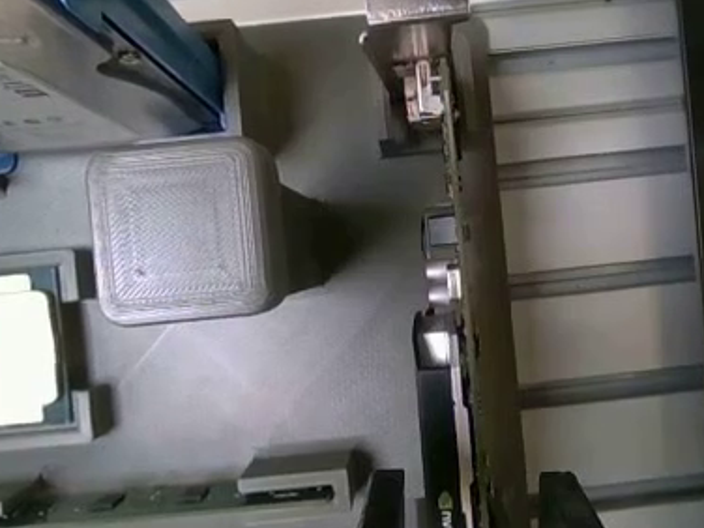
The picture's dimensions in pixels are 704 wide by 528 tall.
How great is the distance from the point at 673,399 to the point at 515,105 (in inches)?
4.66

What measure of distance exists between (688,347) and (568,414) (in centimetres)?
4.9

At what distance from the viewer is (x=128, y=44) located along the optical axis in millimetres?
163

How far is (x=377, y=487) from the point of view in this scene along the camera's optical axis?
0.139 metres

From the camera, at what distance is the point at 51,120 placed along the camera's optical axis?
21.7 cm

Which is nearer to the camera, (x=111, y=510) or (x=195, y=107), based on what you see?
(x=195, y=107)

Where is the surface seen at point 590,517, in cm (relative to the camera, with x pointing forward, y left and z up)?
(12.9, -4.3, -4.5)

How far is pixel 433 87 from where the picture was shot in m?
0.178

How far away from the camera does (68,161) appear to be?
263 mm

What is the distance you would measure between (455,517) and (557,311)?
0.099 m

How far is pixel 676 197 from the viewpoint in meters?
0.251

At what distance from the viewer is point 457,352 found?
7.15 inches

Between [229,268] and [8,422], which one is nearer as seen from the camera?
[229,268]

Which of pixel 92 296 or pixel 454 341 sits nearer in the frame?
pixel 454 341

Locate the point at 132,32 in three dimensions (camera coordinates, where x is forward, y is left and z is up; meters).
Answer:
(0.160, 0.046, 0.049)

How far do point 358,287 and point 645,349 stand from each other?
0.340ft

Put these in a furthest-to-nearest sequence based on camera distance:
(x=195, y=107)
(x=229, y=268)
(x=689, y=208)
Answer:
(x=689, y=208) → (x=195, y=107) → (x=229, y=268)

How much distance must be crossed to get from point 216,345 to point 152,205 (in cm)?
14.6

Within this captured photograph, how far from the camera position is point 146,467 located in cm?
26.3

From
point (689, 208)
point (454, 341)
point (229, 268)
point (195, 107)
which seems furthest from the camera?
point (689, 208)

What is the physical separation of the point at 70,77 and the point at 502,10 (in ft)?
0.488

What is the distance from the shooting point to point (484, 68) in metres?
0.254

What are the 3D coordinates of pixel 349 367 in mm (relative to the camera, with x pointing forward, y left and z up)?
(257, 1, -36)
